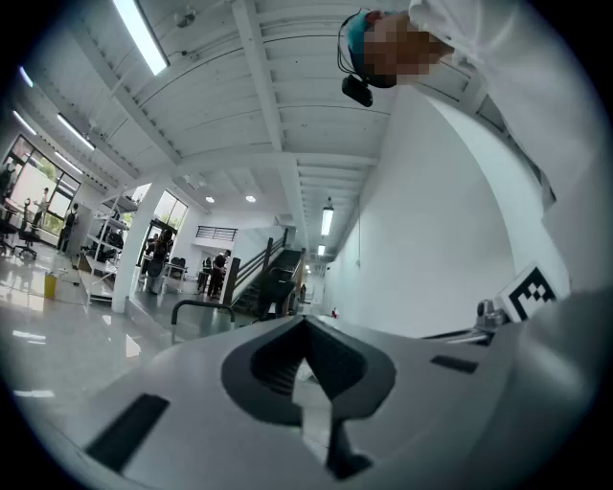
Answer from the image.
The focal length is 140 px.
closest between point (356, 320) and point (354, 139)	Point (354, 139).
point (215, 300) depth estimate	3.43 meters.
distance between point (369, 309) and point (215, 300)	3.85 meters.
